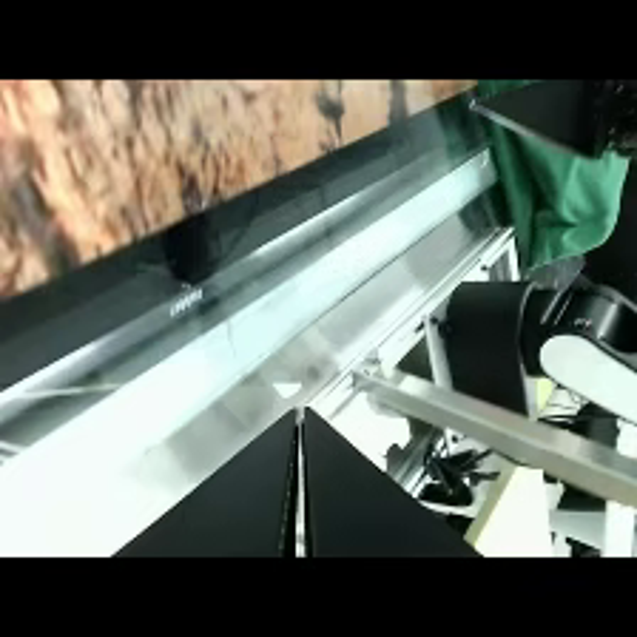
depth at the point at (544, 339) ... 58.4 centimetres
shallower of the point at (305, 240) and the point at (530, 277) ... the point at (305, 240)
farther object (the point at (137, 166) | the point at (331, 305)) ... the point at (331, 305)
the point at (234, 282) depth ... 44.0 centimetres
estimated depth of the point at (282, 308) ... 47.9 centimetres
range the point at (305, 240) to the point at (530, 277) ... 51.2 centimetres
